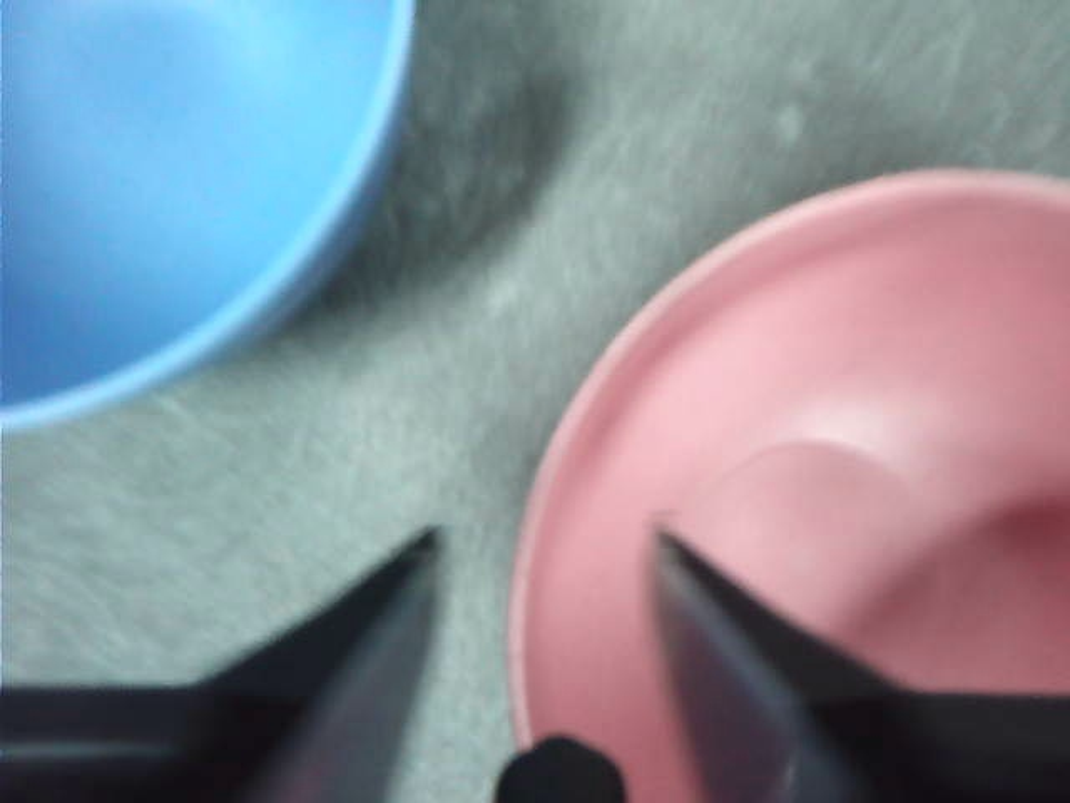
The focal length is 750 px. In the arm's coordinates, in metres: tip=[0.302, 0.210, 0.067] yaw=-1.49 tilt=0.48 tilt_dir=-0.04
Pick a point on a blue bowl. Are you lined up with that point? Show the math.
Blue bowl: at (198, 143)
Where the gripper would land: (547, 545)
Offset right in the image ≈ -0.084 m
Offset up in the image ≈ 0.093 m
Image right, in the arm's axes = (cos(yaw), sin(yaw)) = (cos(-1.49), sin(-1.49)) = (0.081, -0.997)
Image up, in the arm's axes = (-sin(yaw), cos(yaw)) = (0.997, 0.081)
Move = offset right × image right + offset up × image up = -0.084 × (0.081, -0.997) + 0.093 × (0.997, 0.081) = (0.086, 0.091) m
Goal = tip + move = (0.302, 0.210) + (0.086, 0.091) = (0.388, 0.301) m
Distance to move = √(0.086² + 0.091²) = 0.125 m
Lined up (within 0.02 m)? 0.125 ≥ 0.02, so no
